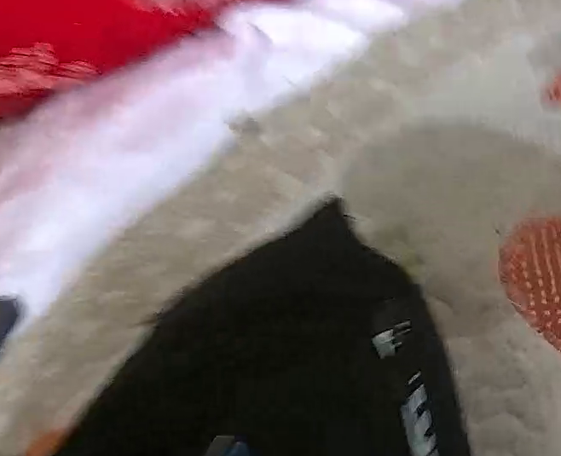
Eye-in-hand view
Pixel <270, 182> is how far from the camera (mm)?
Close to 333 mm.

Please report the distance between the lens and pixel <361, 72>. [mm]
About 379 mm from the camera.

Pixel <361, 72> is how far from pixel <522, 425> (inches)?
Just about 11.3 in.

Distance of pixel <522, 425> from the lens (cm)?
I'd estimate 16.2 cm.

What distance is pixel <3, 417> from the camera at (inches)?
Depth: 12.0 in.

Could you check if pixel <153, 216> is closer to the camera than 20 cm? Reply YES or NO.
NO

